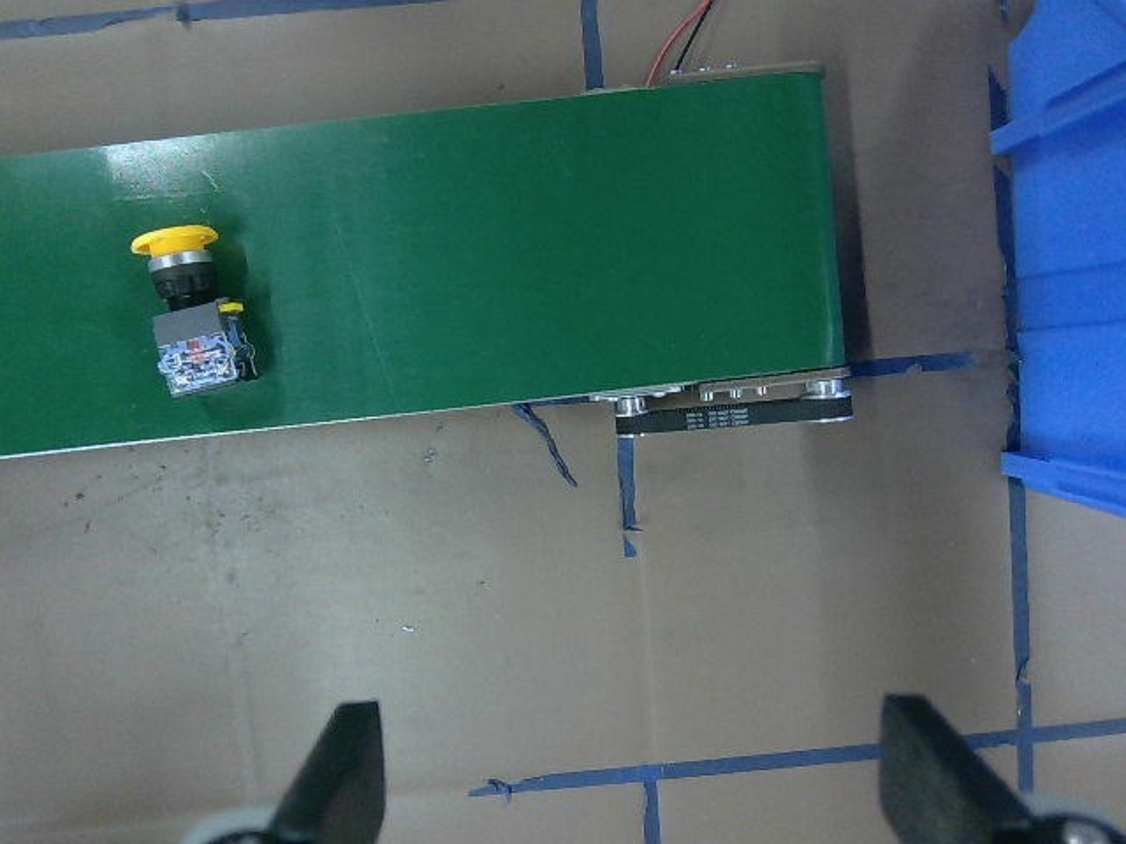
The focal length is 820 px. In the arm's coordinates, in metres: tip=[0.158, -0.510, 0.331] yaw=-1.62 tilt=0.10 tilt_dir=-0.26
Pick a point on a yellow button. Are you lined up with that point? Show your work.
Yellow button: pixel (176, 245)
Where the gripper would land: (577, 511)
Offset right in the image ≈ -0.195 m
Offset up in the image ≈ 0.145 m
Image right, in the arm's axes = (cos(yaw), sin(yaw)) = (cos(-1.62), sin(-1.62)) = (-0.049, -0.999)
Image up, in the arm's axes = (-sin(yaw), cos(yaw)) = (0.999, -0.049)
Move = offset right × image right + offset up × image up = -0.195 × (-0.049, -0.999) + 0.145 × (0.999, -0.049) = (0.154, 0.188) m
Goal = tip + move = (0.158, -0.510) + (0.154, 0.188) = (0.312, -0.322) m
Distance to move = √(0.154² + 0.188²) = 0.243 m
Lined up (within 0.02 m)? 0.243 ≥ 0.02, so no
